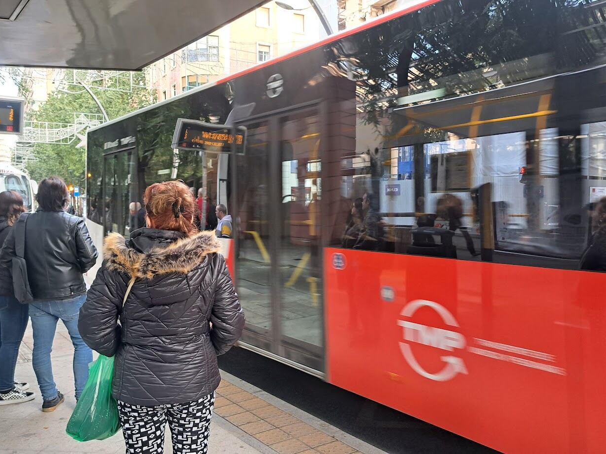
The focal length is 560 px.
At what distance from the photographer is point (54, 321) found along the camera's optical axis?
469cm

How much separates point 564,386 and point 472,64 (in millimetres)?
2014

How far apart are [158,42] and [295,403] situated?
3703mm

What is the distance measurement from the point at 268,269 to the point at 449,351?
245 centimetres

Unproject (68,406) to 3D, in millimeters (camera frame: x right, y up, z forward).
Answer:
(-2038, -1558, 4915)

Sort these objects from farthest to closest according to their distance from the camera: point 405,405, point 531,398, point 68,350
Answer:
point 68,350 > point 405,405 > point 531,398

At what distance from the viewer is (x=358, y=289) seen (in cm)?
441

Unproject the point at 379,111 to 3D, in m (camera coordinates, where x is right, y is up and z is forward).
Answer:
(0.58, 0.87, 4.19)

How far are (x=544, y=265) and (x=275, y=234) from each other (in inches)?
115

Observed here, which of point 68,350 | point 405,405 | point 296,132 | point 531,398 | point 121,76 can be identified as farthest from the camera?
point 121,76

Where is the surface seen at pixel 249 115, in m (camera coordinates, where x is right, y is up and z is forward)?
(-0.56, 1.18, 5.92)

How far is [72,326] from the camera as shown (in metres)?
4.66

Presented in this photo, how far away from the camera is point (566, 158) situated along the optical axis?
9.99 ft

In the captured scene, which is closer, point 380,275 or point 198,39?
point 380,275

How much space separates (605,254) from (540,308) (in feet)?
1.58

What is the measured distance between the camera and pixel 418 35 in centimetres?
389

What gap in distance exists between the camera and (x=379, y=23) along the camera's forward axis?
4.25m

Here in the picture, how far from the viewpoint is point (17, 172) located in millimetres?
24376

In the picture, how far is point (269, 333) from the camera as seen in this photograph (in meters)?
5.62

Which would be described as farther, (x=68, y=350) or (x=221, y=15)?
(x=68, y=350)

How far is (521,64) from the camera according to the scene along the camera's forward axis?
324cm

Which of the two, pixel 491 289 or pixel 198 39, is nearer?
pixel 491 289

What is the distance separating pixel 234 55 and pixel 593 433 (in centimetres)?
4650
